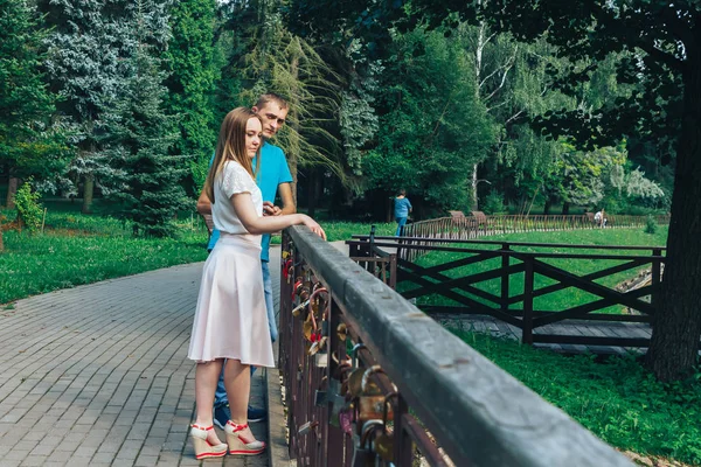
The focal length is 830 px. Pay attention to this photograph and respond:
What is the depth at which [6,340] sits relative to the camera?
26.5ft

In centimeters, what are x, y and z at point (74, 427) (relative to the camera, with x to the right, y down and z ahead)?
(-169, 119, 508)

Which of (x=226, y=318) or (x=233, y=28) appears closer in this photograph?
(x=226, y=318)

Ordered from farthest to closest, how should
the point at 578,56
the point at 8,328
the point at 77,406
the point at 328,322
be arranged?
1. the point at 578,56
2. the point at 8,328
3. the point at 77,406
4. the point at 328,322

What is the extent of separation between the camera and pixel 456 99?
141 ft

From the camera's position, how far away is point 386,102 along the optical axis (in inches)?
1734

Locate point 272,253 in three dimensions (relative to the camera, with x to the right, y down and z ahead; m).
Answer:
(-2.18, 0.57, 23.28)

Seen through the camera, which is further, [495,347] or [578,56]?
[578,56]

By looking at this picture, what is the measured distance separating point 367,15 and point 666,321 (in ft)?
16.3

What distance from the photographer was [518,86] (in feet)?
144

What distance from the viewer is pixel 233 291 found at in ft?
13.7

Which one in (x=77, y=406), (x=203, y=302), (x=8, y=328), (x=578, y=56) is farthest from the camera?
(x=578, y=56)

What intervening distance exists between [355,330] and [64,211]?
40973 mm

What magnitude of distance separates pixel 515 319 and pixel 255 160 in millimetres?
6617

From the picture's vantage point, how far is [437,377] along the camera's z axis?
0.97 metres

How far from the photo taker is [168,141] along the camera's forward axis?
1044 inches

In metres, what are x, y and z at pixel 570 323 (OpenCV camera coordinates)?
(3.24, 1.33, 12.18)

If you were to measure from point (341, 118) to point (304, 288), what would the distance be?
115ft

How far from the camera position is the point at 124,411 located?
18.0 ft

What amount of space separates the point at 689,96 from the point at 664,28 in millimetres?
840

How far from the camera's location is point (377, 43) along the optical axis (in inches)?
381

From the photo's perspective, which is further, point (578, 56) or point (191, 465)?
point (578, 56)

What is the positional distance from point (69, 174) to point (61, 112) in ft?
9.11
